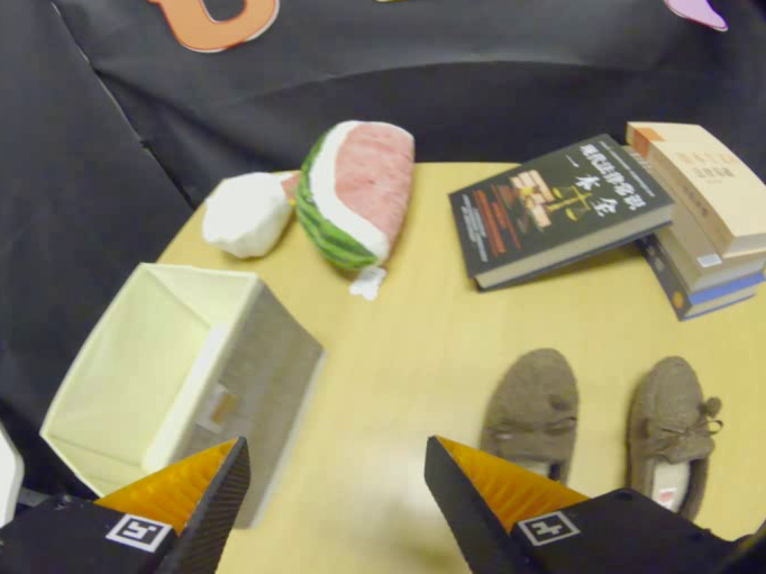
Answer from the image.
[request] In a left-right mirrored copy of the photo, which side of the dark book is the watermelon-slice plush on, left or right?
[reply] Right.
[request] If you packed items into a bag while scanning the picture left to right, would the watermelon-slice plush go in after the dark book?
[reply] No.
